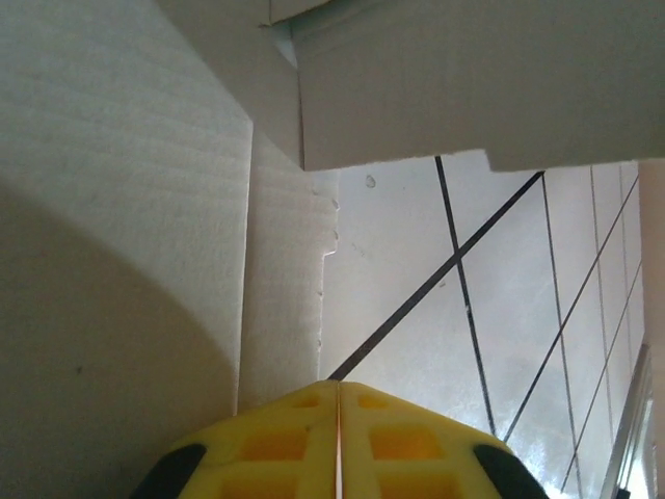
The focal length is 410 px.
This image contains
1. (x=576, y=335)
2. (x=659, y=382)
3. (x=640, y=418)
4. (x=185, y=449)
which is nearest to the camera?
(x=185, y=449)

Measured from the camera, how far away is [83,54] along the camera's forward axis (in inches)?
2.46

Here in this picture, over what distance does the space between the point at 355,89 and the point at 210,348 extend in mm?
58

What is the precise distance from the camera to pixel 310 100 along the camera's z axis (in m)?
0.091

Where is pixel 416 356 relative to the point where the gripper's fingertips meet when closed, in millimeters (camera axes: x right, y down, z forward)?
(26, 0, 40)

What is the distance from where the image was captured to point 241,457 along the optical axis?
63 millimetres

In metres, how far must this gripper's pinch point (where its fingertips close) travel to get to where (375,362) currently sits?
0.027

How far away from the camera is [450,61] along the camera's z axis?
2.65 inches

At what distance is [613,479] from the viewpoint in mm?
384

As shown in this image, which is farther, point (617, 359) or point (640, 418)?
point (640, 418)

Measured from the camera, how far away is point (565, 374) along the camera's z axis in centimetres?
25.9

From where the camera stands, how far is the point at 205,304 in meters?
0.079

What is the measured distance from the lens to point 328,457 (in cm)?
6.1

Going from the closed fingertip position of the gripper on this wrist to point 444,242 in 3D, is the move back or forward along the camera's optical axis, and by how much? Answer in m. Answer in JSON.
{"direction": "forward", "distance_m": 0.050}

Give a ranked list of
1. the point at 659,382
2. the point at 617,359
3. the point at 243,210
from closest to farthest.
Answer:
the point at 243,210, the point at 617,359, the point at 659,382

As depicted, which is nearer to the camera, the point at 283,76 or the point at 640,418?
the point at 283,76

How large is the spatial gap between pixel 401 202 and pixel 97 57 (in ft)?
0.278

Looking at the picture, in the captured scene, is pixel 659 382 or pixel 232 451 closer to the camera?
pixel 232 451

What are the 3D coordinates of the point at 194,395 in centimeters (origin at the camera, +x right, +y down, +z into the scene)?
(-2.6, 2.7, 7.8)

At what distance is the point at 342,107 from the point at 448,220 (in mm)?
74

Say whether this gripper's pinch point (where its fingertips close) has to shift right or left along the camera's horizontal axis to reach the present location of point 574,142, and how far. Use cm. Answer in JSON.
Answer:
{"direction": "right", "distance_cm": 3.4}

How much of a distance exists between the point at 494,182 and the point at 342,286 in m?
0.100

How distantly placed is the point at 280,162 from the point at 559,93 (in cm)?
5.5

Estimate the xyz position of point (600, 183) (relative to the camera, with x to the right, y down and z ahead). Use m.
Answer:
(0.204, -0.052, 0.308)

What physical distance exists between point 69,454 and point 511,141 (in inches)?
3.32

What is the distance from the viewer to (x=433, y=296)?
14.0cm

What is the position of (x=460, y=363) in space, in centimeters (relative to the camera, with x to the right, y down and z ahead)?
(4.9, 4.2, 15.5)
